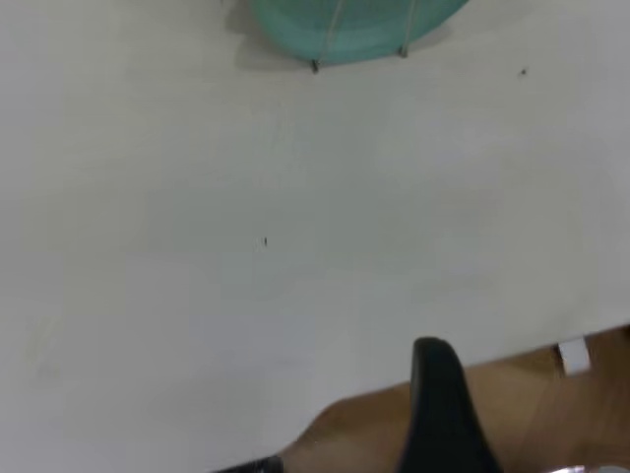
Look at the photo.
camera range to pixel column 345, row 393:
45 cm
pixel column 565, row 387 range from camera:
47 cm
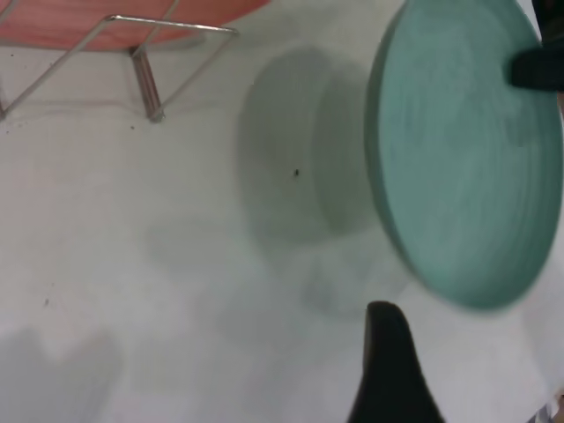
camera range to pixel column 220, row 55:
35 cm
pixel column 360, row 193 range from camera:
42 cm
